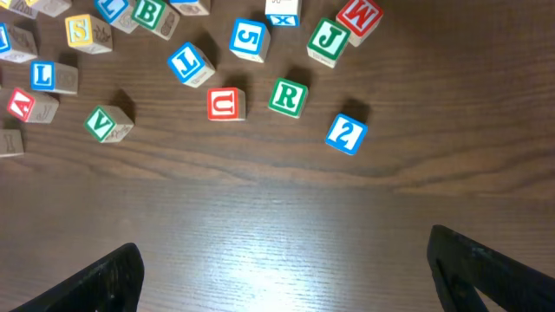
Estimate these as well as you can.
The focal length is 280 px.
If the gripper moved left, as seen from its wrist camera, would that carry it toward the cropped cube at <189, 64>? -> Yes.
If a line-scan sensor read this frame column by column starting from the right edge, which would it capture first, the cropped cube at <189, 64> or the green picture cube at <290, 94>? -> The green picture cube.
